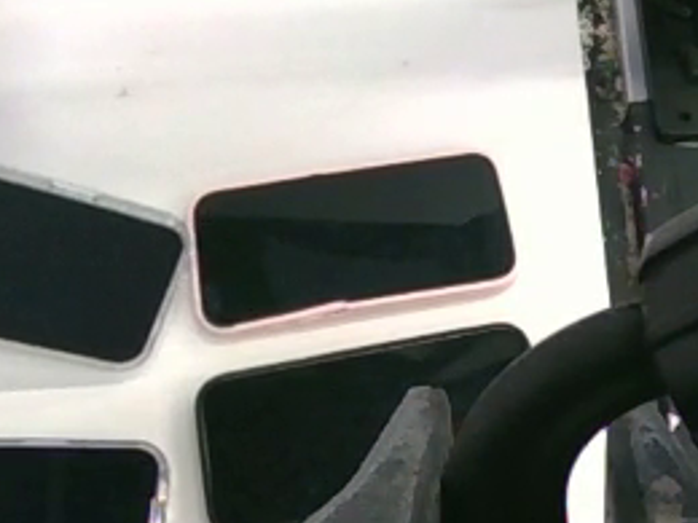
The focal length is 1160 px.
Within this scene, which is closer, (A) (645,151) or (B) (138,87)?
(A) (645,151)

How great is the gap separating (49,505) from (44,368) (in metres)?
0.066

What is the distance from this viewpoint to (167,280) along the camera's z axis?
0.559 m

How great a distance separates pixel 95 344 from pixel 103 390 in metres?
0.021

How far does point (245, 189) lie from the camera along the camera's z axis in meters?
0.575

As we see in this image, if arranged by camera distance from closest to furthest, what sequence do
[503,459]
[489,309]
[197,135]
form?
[503,459]
[489,309]
[197,135]

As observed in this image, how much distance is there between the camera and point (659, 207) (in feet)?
1.836

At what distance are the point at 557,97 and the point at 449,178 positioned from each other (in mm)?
77

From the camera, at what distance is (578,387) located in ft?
0.393

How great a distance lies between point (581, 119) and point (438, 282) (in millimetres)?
120

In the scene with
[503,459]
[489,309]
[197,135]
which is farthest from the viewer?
[197,135]

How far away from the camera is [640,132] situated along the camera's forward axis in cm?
57.7

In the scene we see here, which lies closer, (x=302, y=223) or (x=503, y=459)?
(x=503, y=459)

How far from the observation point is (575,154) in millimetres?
575

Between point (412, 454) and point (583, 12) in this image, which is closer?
point (412, 454)

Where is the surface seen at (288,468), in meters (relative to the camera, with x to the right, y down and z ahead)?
(-0.024, 0.089, 0.511)

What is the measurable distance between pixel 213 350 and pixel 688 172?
0.246 meters

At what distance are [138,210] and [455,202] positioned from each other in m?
0.149

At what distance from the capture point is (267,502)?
0.505 meters

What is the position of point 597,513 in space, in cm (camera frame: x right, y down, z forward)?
(2.1, 2.2, 9.8)

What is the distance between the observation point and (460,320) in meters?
0.538

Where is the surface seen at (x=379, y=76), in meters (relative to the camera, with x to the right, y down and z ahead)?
(0.018, -0.095, 0.607)

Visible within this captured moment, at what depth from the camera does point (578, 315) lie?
0.537m
